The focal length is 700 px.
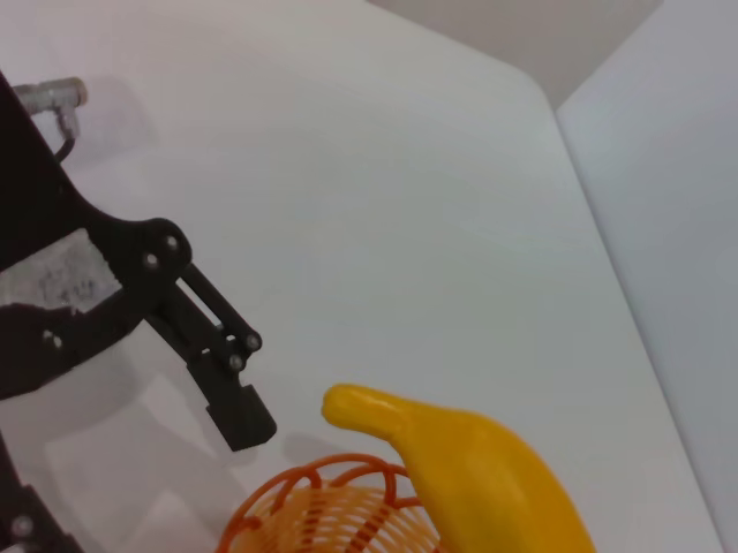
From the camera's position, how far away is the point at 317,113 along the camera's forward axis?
1.362 feet

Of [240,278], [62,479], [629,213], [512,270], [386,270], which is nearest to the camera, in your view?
[62,479]

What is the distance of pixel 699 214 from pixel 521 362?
0.17 meters

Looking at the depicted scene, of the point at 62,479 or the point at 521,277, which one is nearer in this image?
the point at 62,479

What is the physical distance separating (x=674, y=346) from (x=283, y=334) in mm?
268

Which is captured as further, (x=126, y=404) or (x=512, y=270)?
(x=512, y=270)

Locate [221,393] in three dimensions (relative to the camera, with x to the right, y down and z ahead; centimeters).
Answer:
(-4.5, 3.3, 20.2)

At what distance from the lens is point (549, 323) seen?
0.41 meters

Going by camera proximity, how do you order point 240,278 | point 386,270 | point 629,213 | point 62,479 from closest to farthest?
point 62,479
point 240,278
point 386,270
point 629,213

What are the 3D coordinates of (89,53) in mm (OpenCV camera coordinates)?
(-142, -111, 350)

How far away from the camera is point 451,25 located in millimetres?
564

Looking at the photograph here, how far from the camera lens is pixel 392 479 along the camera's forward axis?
0.25 metres

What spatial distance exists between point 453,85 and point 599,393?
9.77 inches

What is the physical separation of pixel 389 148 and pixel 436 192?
0.04m

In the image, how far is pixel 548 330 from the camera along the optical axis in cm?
41.0

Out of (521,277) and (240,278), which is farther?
(521,277)

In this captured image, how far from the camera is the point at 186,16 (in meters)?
0.40

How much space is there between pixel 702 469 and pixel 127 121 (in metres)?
0.37

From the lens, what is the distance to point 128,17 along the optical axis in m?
0.38

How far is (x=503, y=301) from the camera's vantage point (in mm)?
404

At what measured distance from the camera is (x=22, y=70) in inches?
12.70

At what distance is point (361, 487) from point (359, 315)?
107 millimetres

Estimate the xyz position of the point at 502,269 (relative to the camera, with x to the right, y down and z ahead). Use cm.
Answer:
(7.6, -0.5, 42.1)
